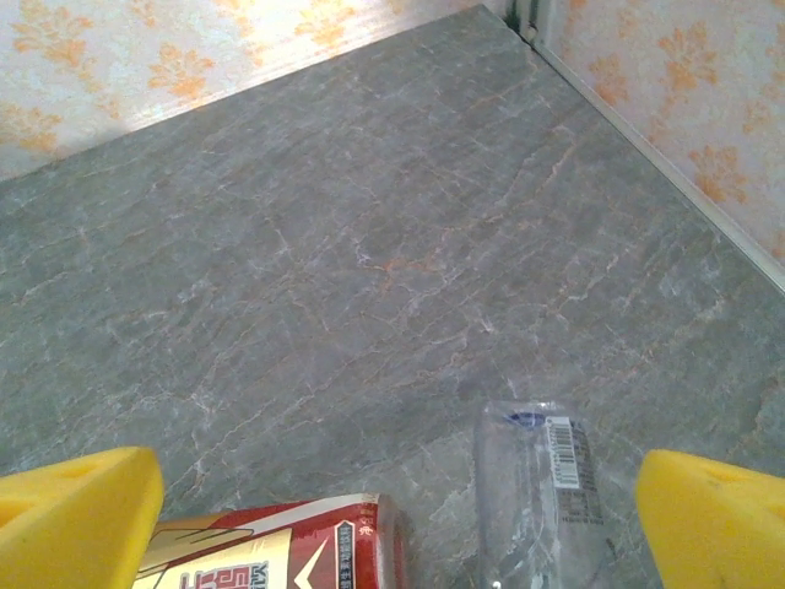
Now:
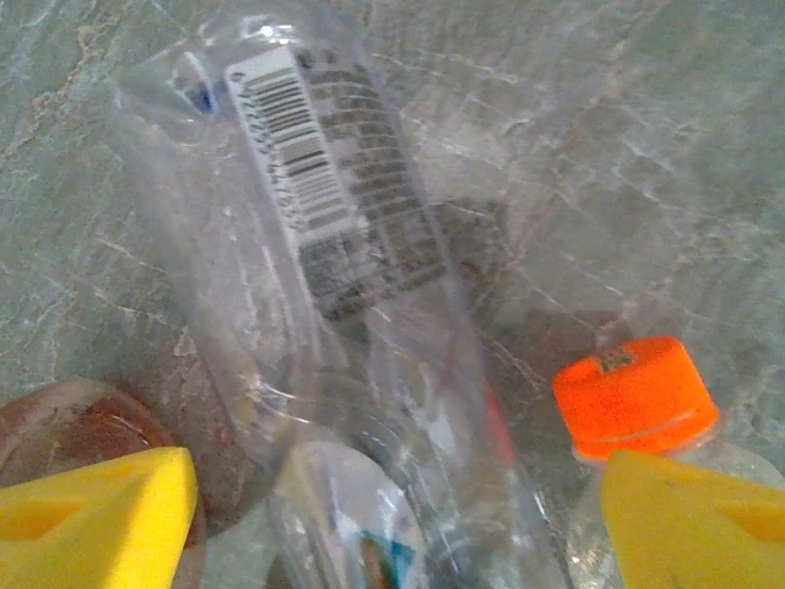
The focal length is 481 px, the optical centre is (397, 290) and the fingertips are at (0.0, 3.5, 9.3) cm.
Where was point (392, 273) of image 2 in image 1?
[588, 512]
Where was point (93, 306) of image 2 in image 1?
[398, 472]
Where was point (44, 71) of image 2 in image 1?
[429, 362]
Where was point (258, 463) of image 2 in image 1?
out of view
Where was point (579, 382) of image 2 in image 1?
out of view
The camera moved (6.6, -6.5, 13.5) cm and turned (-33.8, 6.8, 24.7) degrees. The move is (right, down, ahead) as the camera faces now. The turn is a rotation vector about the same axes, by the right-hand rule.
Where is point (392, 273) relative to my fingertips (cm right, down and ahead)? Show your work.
In image 1: (588, 512)
Lens distortion: small
With the camera's turn undone = (588, 512) rotated by (33.8, -6.8, -24.7) degrees = (528, 139)
Shift in x = 528 - 392 = 136 px
Pixels from centre = 528 - 397 = 131 px
Depth = (focal length × move right - pixels from centre × move ahead) / shift = (481 × 6.6 - 131 × 13.5) / 136 = (3174.6 - 1768.5) / 136 = 1406.1 / 136 = 10.3 cm
Right of the camera = (x - centre x) × depth / focal length = (392 - 397) × 10.3 / 481 = -0.1 cm
Down from the camera = (y - centre y) × depth / focal length = (273 - 290) × 10.3 / 481 = -0.4 cm
Offset = (right, down, depth) - fingertips = (-0.1, -0.4, 10.3) - (0.0, 3.5, 9.3) = (-0.1, -3.9, 1.0) cm
If I closed now, would that point be between the fingertips? no
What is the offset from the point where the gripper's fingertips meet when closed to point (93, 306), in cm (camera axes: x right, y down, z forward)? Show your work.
In image 1: (398, 472)
Lens distortion: small
With the camera's turn undone = (398, 472) rotated by (33.8, -6.8, -24.7) degrees = (355, 183)
Shift in x = 355 - 93 = 262 px
Pixels from centre = 355 - 397 = -42 px
Depth = (focal length × move right - pixels from centre × move ahead) / shift = (481 × 6.6 - (-42) × 13.5) / 262 = (3174.6 - (-567)) / 262 = 3741.6 / 262 = 14.3 cm
Right of the camera = (x - centre x) × depth / focal length = (93 - 397) × 14.3 / 481 = -9.0 cm
Down from the camera = (y - centre y) × depth / focal length = (306 - 290) × 14.3 / 481 = 0.5 cm
Offset = (right, down, depth) - fingertips = (-9.0, 0.5, 14.3) - (0.0, 3.5, 9.3) = (-9.0, -3.0, 5.0) cm
If I closed now, would that point be between the fingertips? no
